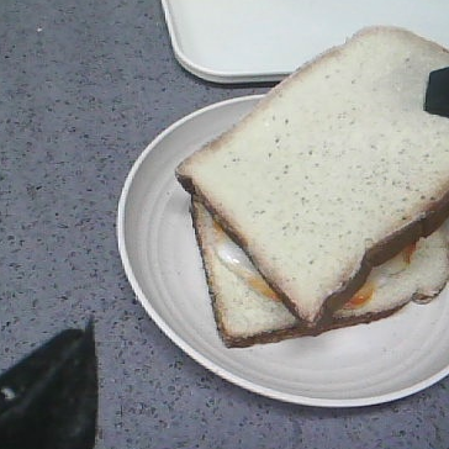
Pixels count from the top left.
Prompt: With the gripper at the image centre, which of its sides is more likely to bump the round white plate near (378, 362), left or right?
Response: right

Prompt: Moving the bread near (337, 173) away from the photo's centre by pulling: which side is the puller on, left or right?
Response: right

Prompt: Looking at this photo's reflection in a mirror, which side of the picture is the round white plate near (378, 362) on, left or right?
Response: left

